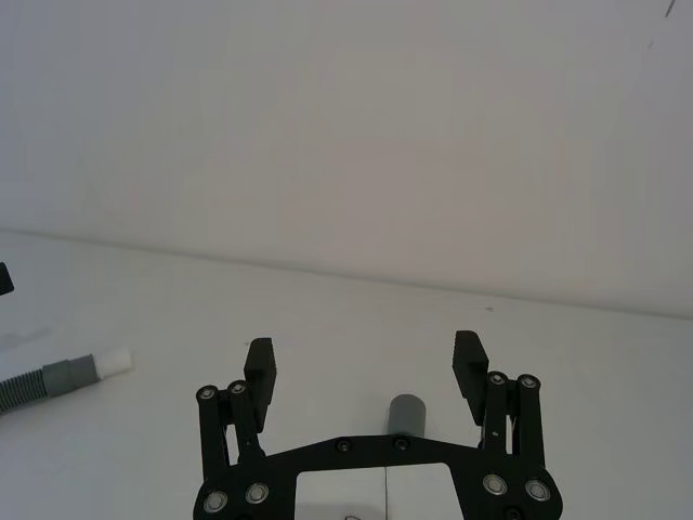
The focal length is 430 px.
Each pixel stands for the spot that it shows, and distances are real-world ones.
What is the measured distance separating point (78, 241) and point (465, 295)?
1.890ft

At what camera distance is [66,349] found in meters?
0.423

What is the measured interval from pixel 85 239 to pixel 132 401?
399 millimetres

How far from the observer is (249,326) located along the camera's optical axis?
1.511 ft

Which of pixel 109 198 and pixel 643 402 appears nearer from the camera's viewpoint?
pixel 643 402

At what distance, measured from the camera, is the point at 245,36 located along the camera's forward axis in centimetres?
47.5

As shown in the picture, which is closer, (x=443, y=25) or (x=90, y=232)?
(x=443, y=25)

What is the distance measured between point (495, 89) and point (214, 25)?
320mm

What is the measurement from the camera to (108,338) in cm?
43.9

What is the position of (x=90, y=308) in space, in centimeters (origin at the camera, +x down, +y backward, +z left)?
(5.6, -49.3, 30.1)

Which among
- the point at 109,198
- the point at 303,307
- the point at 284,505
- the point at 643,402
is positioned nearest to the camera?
the point at 284,505

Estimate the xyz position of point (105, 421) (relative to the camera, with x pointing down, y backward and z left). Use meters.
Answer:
(0.130, -0.338, 0.195)

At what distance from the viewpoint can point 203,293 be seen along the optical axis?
526 millimetres

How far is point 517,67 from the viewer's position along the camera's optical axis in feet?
1.457

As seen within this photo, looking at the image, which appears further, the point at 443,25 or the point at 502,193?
the point at 502,193

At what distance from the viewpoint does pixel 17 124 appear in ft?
1.880

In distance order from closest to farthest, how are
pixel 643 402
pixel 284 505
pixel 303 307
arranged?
pixel 284 505, pixel 643 402, pixel 303 307

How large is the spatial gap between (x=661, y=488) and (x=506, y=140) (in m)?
0.351

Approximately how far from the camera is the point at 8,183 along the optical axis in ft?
2.035

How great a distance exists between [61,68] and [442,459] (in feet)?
2.099

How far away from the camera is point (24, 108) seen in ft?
1.842

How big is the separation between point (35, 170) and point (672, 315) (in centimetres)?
90.0

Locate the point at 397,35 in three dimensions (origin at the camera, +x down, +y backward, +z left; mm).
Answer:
(-238, -448, -52)
